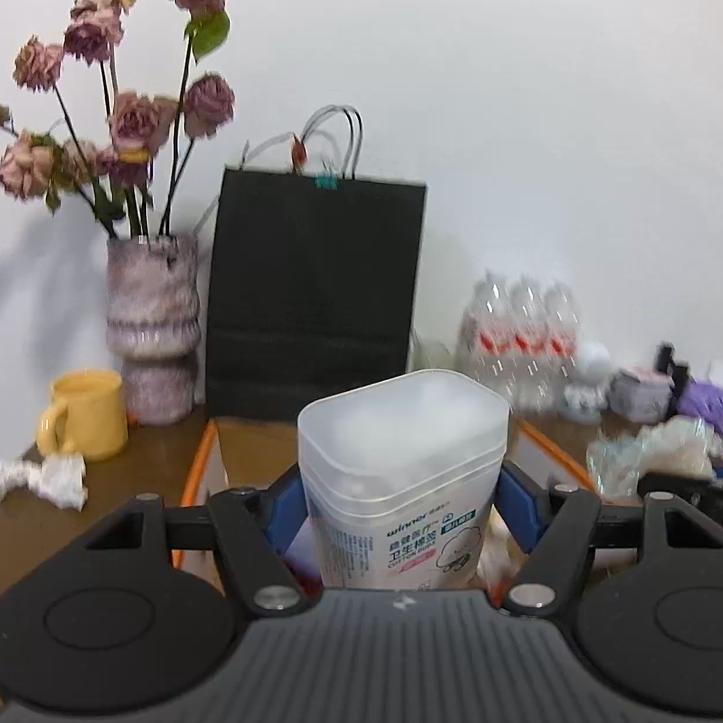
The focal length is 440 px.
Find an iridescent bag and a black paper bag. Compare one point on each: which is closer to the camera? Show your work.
Iridescent bag: at (648, 456), depth ≈ 19.9 cm
Black paper bag: at (315, 293), depth ≈ 51.4 cm
Compare the depths: 19.9 < 51.4
Answer: iridescent bag
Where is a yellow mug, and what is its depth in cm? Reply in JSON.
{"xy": [86, 415], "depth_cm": 38.4}
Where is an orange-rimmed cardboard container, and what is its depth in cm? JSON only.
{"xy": [198, 474], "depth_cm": 30.1}
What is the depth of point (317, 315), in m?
0.52
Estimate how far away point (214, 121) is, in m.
0.38
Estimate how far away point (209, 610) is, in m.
0.05
